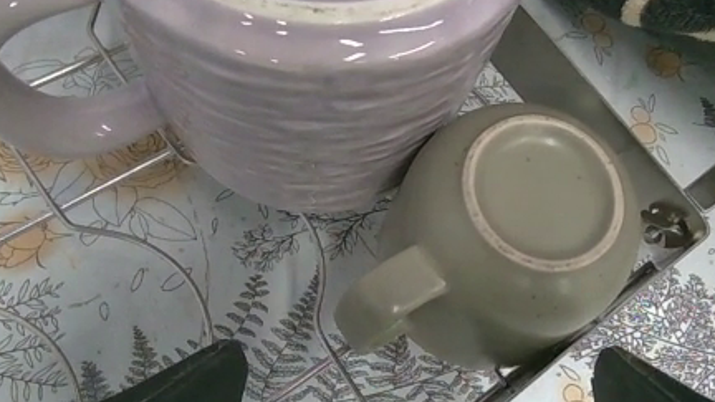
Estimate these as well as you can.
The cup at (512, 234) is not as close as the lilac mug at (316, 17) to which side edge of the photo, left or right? left
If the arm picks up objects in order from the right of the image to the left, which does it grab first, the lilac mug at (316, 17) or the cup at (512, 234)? the cup
